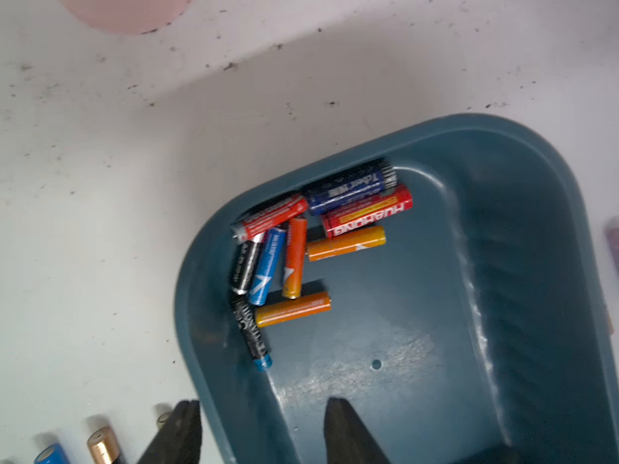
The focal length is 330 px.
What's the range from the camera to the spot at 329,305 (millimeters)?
192
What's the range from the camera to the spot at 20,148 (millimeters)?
164
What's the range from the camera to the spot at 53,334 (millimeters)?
183
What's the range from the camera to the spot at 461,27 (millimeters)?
189
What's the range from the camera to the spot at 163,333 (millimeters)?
193
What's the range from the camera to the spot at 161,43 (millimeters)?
166
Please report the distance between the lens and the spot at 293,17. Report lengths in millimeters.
174
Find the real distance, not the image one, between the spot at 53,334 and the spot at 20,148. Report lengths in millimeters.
103
